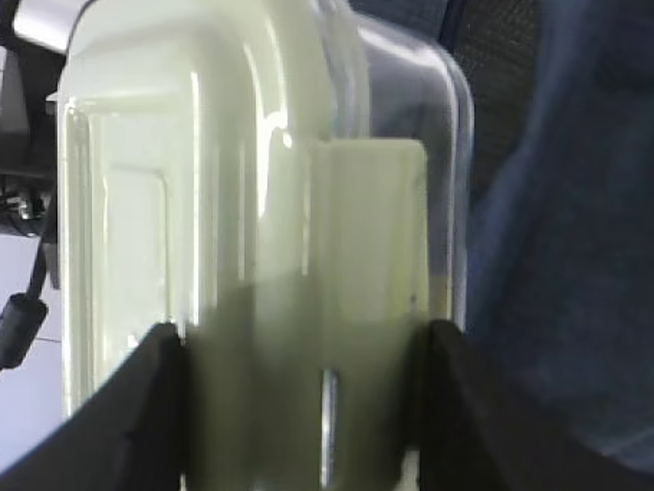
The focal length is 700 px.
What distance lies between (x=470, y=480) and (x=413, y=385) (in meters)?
0.024

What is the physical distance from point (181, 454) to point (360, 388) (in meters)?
0.029

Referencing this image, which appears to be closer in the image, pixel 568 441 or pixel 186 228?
pixel 568 441

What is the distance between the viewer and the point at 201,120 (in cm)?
9.8

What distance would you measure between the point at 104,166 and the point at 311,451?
0.225 ft

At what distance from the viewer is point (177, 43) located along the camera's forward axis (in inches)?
4.08

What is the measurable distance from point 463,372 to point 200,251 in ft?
0.132

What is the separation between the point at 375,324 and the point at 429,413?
1.7 cm

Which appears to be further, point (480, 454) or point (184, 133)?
point (184, 133)

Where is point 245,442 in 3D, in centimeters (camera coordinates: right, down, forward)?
(-1.2, 2.8, 10.2)

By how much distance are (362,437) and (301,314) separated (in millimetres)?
19

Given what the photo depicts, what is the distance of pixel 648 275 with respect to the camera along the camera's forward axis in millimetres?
272

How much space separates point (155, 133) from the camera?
113 mm

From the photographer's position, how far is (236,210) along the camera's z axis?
0.098 meters

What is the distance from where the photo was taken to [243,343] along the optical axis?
0.100 m

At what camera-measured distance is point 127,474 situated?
76mm

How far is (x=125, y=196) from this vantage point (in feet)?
0.417

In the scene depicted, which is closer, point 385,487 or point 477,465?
point 477,465

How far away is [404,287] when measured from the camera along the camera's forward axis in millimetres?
100

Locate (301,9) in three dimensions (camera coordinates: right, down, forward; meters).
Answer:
(-0.004, -0.033, 0.097)

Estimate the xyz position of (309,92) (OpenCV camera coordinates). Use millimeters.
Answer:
(-2, -20, 94)
